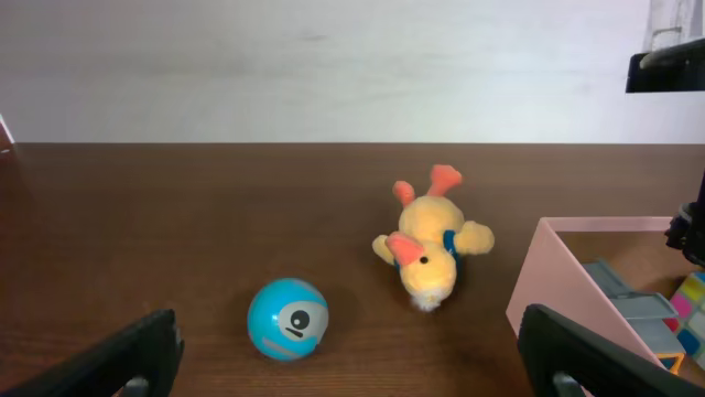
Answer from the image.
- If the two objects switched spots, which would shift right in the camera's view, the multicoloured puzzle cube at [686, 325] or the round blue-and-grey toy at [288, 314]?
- the round blue-and-grey toy
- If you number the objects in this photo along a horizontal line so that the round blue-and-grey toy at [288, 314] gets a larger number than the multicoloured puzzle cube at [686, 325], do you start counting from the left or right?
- right
